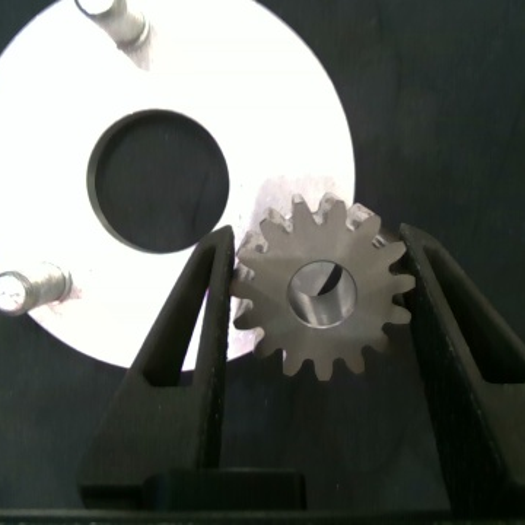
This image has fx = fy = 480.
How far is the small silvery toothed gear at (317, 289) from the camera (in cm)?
10.6
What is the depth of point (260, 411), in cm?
18.3
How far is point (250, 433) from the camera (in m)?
0.184
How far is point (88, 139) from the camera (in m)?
0.167
